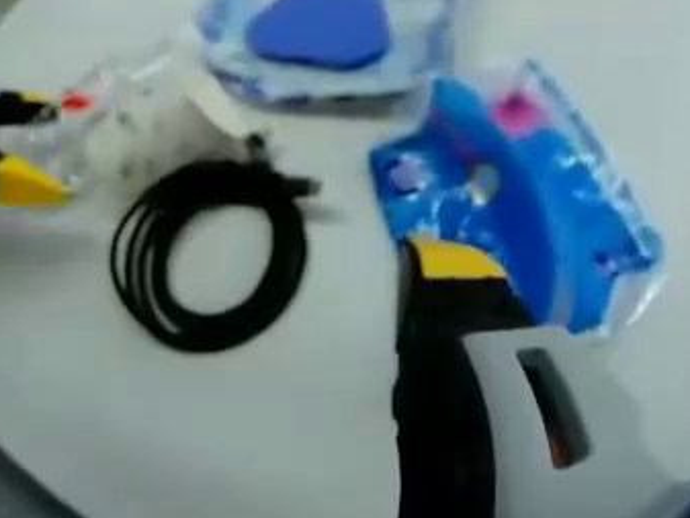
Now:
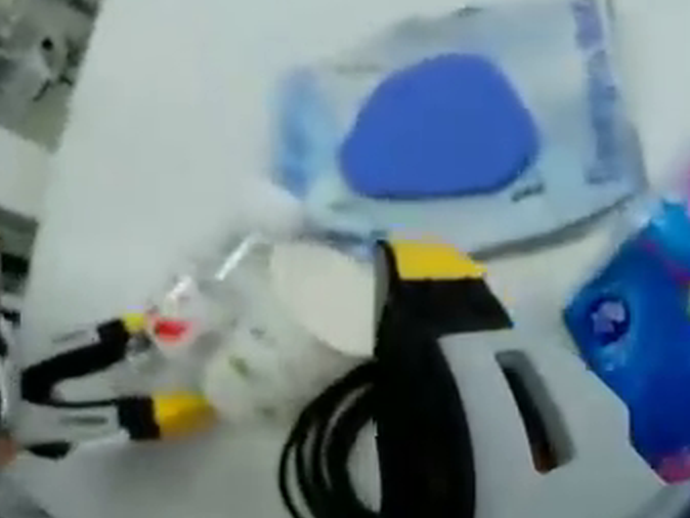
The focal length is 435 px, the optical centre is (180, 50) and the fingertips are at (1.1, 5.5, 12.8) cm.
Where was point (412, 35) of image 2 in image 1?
out of view
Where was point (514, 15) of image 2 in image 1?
out of view
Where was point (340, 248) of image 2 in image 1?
[222, 82]
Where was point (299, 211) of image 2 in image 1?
[206, 51]
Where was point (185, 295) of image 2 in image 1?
[101, 77]
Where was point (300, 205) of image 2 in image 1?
[208, 47]
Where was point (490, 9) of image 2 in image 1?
out of view
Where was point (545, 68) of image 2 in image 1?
[413, 7]
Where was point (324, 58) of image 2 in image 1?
out of view
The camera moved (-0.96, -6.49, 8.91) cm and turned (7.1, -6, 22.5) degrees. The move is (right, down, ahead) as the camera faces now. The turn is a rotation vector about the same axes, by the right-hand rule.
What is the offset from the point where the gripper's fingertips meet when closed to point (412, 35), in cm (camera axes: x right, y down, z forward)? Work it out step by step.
In image 1: out of view, so can't triangulate
Depth ≈ 21.9 cm
Right of the camera ≈ 13.0 cm
Down from the camera ≈ -0.8 cm
From the fingertips = (right, down, depth) − fingertips = (13.0, -0.8, 21.9) − (1.1, 5.5, 12.8) = (11.9, -6.3, 9.1) cm
Between the fingers? no
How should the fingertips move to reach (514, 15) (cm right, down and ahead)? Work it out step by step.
In image 1: out of view, so can't triangulate
Depth ≈ 16.5 cm
Right of the camera ≈ 16.3 cm
Down from the camera ≈ -1.7 cm
From the fingertips = (right, down, depth) − fingertips = (16.3, -1.7, 16.5) − (1.1, 5.5, 12.8) = (15.2, -7.2, 3.7) cm
Between the fingers? no
